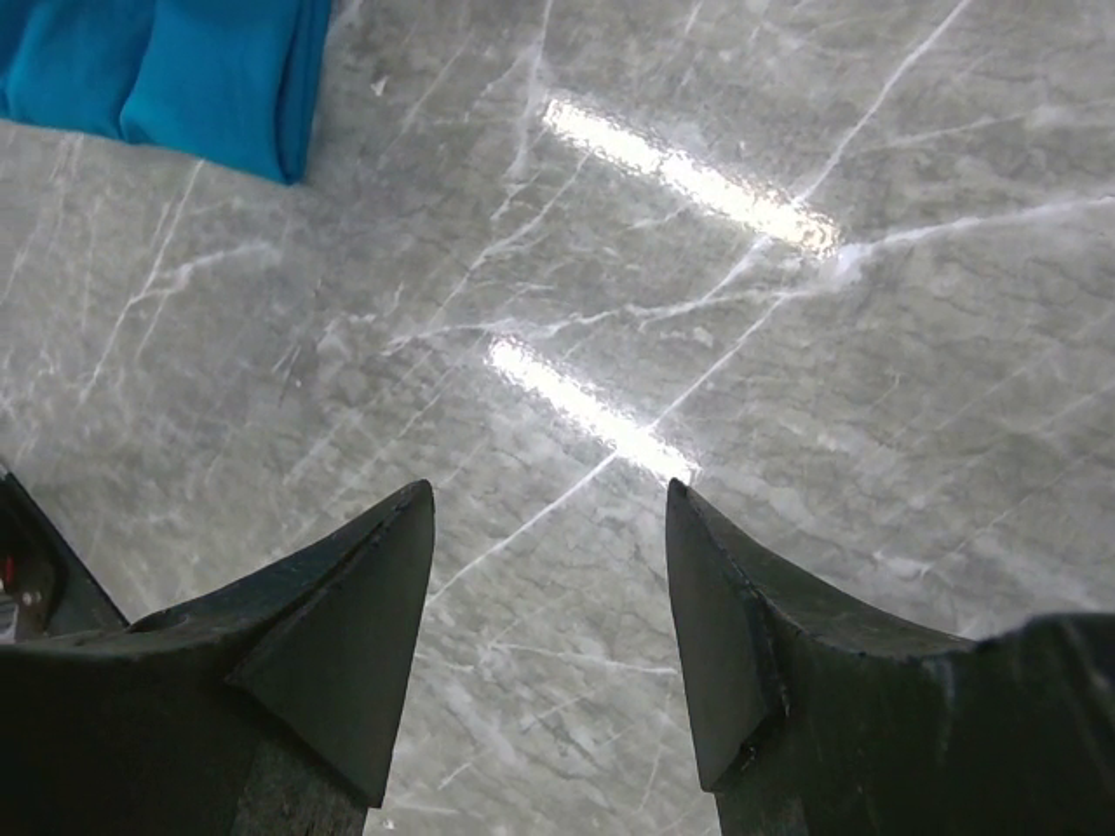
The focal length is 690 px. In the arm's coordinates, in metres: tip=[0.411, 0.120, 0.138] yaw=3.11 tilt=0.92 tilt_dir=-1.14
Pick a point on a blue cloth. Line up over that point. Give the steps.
Blue cloth: at (211, 79)
Where the gripper would land: (728, 442)
Gap right in the picture ≈ -0.263 m
Gap up in the picture ≈ 0.174 m
Picture right, in the arm's axes = (cos(yaw), sin(yaw)) = (cos(3.11), sin(3.11)) = (-1.000, 0.032)
Picture up, in the arm's axes = (-sin(yaw), cos(yaw)) = (-0.032, -1.000)
Move = gap right · picture right + gap up · picture up = -0.263 · (-1.000, 0.032) + 0.174 · (-0.032, -1.000) = (0.257, -0.182) m
Goal = tip + move = (0.411, 0.120) + (0.257, -0.182) = (0.668, -0.062) m
Distance to move = √(0.257² + (-0.182)²) = 0.315 m
Lined up before the move (within 0.02 m)? 0.315 ≥ 0.02, so no
